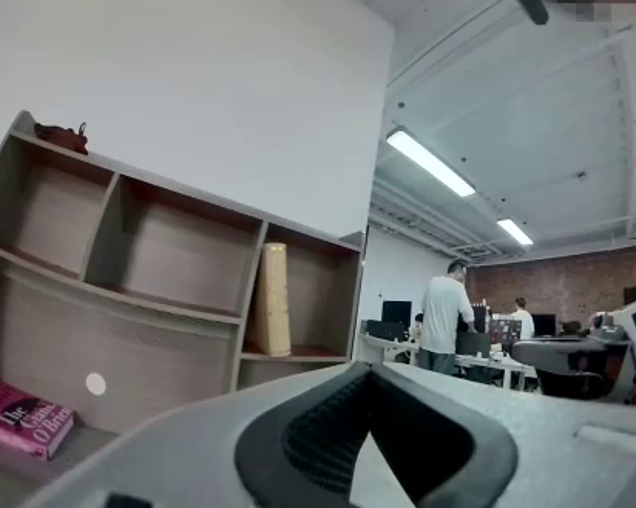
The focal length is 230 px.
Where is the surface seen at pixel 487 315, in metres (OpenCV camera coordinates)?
(1.768, 0.680, 2.017)

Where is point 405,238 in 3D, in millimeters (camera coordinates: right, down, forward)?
(1776, -322, 4528)

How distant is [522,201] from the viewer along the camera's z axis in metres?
2.560

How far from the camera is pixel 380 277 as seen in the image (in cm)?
411.5

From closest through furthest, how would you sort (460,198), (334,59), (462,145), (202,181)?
(202,181)
(334,59)
(462,145)
(460,198)

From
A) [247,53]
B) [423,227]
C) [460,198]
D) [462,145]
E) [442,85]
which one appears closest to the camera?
[247,53]

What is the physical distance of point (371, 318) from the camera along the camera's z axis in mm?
3892

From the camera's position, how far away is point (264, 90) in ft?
2.235

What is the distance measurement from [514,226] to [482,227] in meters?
0.993

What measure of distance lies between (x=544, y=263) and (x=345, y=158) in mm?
5473

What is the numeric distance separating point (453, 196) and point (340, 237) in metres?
3.056

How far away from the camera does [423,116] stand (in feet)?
6.101

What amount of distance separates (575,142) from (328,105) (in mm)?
2649

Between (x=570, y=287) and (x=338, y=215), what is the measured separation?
548.2cm

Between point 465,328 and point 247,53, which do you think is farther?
point 465,328

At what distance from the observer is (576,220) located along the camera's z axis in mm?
2415

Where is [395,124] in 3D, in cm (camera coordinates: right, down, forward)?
(73.8, -131.6, 206.1)

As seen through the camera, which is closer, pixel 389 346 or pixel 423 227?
pixel 389 346

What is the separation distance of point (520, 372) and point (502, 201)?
241.5 cm

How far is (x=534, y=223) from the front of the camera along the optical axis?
296.7 centimetres

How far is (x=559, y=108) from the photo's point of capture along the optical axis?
1.144m

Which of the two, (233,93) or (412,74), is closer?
(233,93)

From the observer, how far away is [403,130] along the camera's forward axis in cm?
159.0
